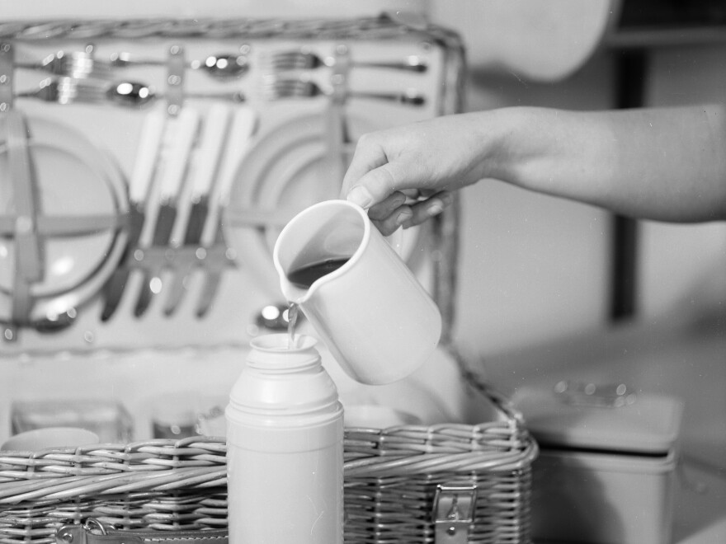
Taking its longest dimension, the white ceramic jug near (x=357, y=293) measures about 123mm.
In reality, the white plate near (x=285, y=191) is 177mm wide.
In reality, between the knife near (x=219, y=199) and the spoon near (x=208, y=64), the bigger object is the knife.
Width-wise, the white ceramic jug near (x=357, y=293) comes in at 71mm.
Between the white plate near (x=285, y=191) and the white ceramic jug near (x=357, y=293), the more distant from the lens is the white plate.
